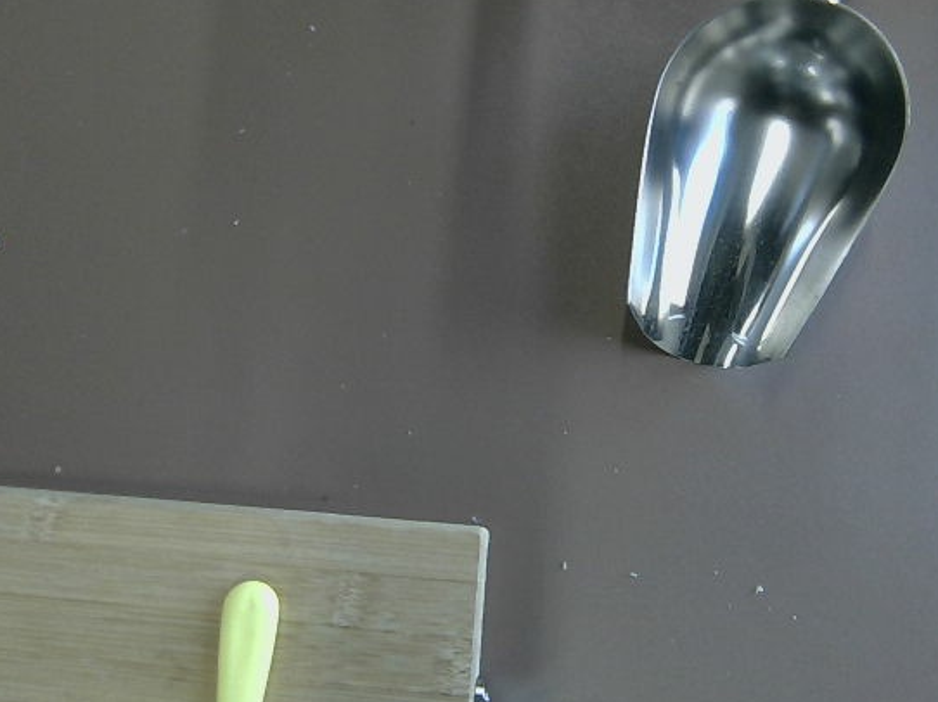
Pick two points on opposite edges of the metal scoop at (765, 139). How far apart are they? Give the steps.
True size ~ 9.8 cm
Endpoints: (649, 115), (894, 167)
Size in pixels = sqrt((894 - 649)**2 + (167 - 115)**2) = 250 px
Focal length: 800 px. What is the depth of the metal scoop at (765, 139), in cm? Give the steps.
Distance = focal length * true size / size in pixels = 800 * 9.8 / 250 = 31.4 cm
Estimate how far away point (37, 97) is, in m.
0.372
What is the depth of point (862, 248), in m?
0.343
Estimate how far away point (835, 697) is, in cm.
32.5
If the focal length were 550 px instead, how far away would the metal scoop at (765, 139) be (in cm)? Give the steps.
Distance = focal length * true size / size in pixels = 550 * 9.8 / 250 = 21.6 cm
